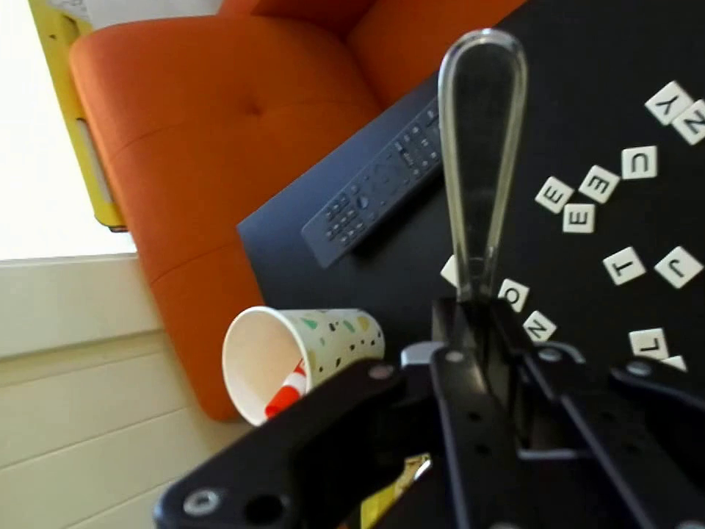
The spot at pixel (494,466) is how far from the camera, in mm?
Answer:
83 millimetres
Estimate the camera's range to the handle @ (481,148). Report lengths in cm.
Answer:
14.7 centimetres
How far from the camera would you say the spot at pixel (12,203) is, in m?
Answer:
0.710 metres
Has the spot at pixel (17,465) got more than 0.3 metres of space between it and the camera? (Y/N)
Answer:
Y
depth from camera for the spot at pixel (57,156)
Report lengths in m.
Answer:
0.782 metres
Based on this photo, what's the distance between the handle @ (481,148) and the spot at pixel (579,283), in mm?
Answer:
233 millimetres
